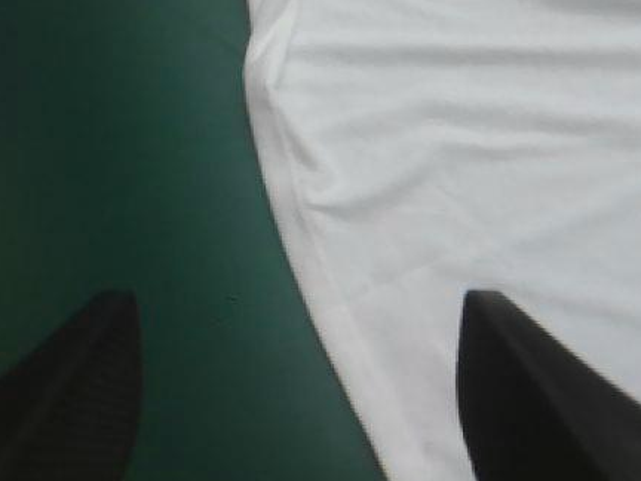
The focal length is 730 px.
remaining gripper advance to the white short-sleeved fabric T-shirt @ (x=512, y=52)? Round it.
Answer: 35 centimetres
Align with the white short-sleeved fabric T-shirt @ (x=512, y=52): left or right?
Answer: right
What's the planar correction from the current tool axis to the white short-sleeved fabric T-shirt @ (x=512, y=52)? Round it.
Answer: right: 14 centimetres / down: 3 centimetres
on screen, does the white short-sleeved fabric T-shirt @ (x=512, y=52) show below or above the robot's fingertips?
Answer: above
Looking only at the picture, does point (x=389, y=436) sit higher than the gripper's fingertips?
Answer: no
